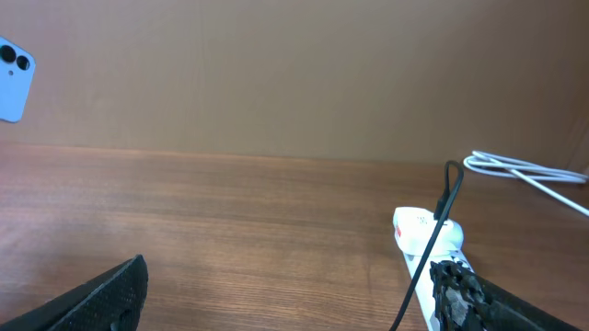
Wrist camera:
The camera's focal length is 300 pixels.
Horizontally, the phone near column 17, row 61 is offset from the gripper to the left.
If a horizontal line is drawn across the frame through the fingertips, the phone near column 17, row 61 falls above it.
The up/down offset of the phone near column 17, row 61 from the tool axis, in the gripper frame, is 5 centimeters up.
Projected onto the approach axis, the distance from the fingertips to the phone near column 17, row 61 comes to 21 centimeters.
